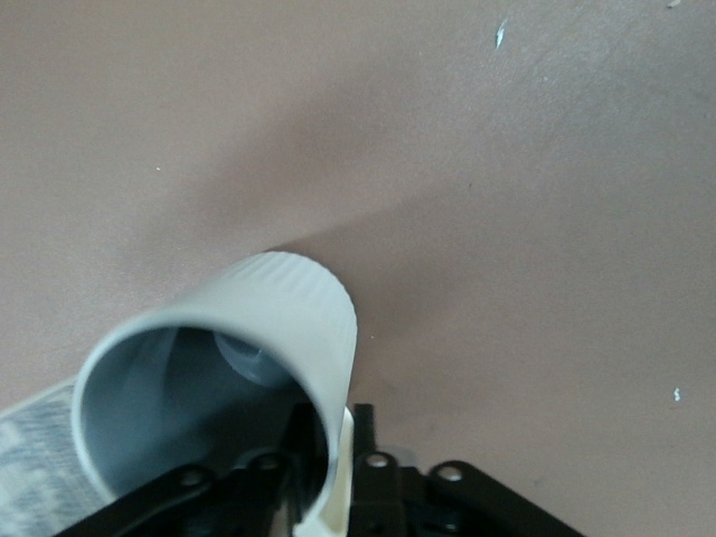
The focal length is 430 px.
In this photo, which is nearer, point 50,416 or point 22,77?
point 22,77

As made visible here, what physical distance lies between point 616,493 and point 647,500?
1.5 centimetres

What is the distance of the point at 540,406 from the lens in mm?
220

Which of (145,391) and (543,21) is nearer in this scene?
(145,391)

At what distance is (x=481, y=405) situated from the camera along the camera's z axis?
224 mm

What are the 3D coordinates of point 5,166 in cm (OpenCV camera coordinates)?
(-18.5, -5.4, 22.3)

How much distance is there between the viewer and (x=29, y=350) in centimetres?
24.5

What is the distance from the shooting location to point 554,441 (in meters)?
0.223

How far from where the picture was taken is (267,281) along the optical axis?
0.548 feet

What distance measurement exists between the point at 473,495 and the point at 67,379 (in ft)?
0.792

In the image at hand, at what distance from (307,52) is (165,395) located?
0.524 feet

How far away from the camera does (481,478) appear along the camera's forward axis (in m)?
0.107

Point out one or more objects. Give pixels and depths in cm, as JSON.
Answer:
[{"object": "cup", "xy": [225, 369], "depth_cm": 19.7}]

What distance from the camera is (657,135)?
18.8cm

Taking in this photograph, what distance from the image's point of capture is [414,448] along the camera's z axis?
233 mm

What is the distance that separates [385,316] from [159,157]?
5.39 inches

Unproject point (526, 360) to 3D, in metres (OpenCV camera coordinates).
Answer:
(0.083, 0.045, 0.216)
